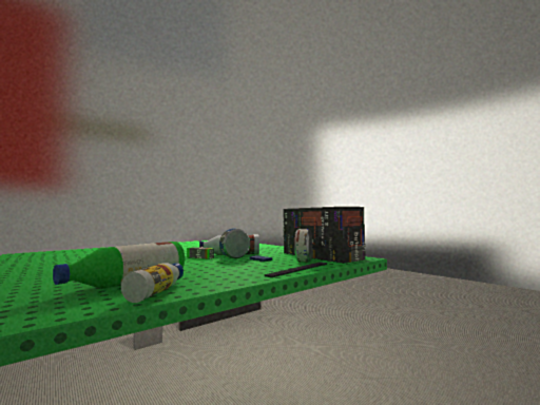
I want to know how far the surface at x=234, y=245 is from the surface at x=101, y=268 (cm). 37
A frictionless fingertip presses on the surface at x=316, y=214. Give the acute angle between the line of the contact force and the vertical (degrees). 90
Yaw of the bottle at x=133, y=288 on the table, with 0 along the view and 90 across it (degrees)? 11
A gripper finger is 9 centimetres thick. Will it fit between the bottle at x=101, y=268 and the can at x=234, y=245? yes
